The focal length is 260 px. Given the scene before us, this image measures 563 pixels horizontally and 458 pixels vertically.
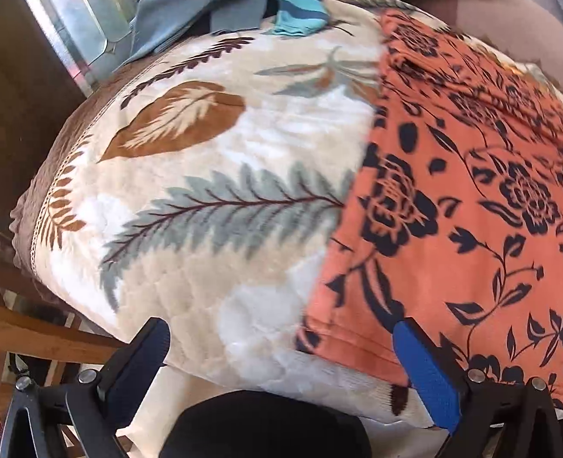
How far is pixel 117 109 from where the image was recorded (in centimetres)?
27.0

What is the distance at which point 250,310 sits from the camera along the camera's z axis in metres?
0.15

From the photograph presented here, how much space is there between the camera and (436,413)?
0.191ft

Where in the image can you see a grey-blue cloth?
[203,4]

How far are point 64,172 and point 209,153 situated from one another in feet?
0.69

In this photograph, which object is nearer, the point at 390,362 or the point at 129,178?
the point at 390,362

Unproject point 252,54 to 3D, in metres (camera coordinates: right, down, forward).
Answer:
(-0.039, -0.237, 0.301)

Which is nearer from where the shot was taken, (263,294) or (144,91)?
(263,294)

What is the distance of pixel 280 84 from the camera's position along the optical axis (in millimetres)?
250

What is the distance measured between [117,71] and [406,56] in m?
0.48

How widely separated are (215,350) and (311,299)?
7.1cm

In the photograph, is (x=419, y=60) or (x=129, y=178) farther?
(x=419, y=60)

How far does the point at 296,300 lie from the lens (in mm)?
152

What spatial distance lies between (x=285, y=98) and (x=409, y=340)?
22.8 cm

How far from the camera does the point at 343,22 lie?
335 millimetres

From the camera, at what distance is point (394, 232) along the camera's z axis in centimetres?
15.1

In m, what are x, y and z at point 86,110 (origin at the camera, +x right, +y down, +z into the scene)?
(-0.305, -0.193, 0.301)

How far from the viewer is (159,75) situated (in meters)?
0.30
